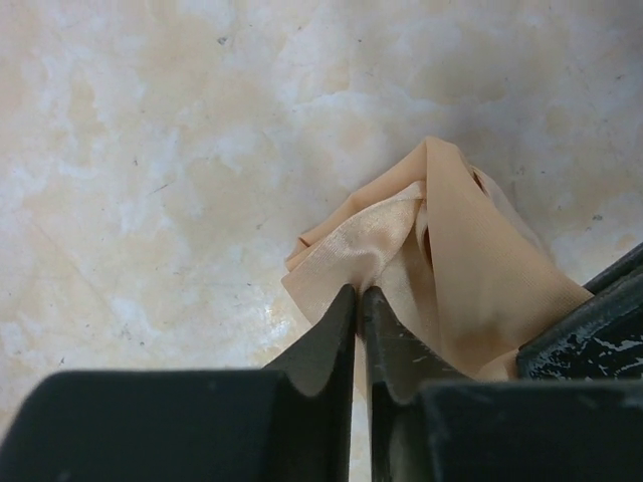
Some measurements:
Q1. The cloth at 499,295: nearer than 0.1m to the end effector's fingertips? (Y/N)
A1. Y

